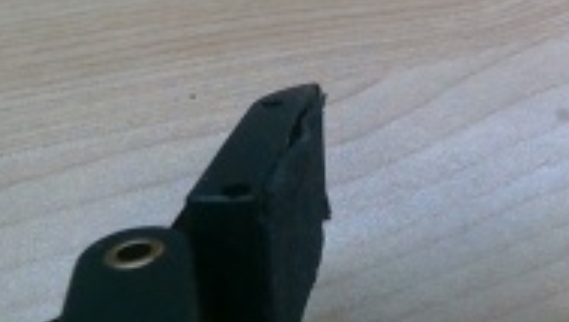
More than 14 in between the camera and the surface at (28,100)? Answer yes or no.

No

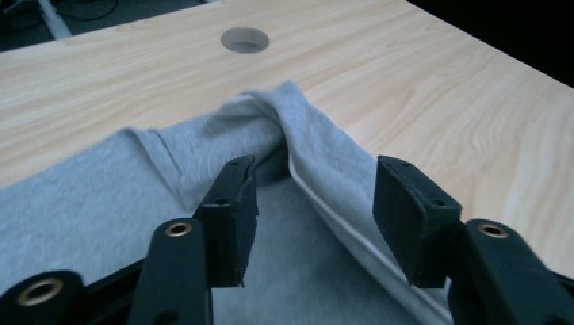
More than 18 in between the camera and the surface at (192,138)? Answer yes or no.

No

